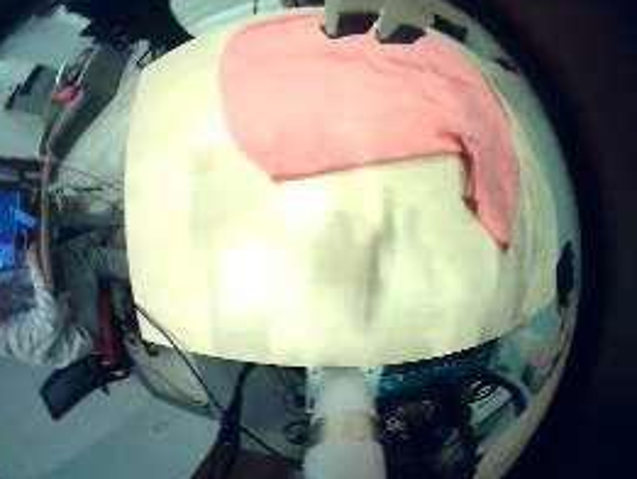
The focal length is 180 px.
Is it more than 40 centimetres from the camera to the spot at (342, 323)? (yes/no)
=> no
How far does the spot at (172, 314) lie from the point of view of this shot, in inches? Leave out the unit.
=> 9.6
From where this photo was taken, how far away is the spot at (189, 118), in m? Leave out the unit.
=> 0.249
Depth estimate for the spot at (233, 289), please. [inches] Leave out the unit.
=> 9.8
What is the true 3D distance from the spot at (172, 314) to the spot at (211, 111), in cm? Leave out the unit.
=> 38.9
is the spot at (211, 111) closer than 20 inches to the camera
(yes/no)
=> yes
